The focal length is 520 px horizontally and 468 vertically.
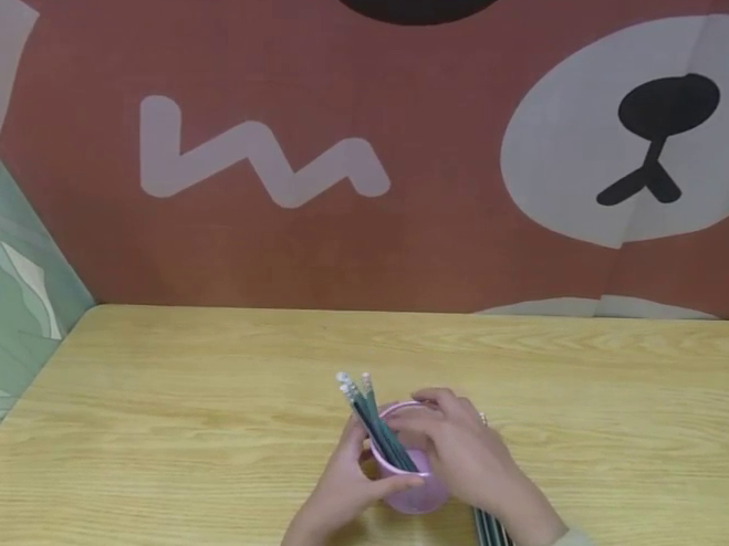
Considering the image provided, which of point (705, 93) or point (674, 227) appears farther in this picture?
point (674, 227)

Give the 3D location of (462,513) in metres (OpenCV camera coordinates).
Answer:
(0.100, 0.274, 0.509)

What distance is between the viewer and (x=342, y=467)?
0.471 m

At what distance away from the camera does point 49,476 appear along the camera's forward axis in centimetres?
58.0

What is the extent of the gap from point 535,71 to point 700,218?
0.296 m

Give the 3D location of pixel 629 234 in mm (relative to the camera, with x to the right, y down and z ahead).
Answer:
(332, -54, 639)

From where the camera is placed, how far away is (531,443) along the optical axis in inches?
22.73

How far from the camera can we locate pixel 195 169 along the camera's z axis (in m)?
0.635

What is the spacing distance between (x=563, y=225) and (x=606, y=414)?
261 mm

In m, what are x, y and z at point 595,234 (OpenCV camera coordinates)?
(0.287, -0.053, 0.638)

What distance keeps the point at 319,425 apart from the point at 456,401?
0.208 m

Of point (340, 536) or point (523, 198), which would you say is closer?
point (340, 536)

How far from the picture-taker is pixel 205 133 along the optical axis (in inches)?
23.95

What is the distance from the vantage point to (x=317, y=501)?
45.6 cm

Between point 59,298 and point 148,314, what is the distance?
0.373 ft

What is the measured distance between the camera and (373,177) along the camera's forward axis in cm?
61.7

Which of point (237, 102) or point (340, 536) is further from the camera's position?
point (237, 102)

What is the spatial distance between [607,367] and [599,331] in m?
0.072

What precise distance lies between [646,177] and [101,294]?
2.459 ft

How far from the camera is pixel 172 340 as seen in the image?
0.749 meters

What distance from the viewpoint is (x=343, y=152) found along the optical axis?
0.605 meters
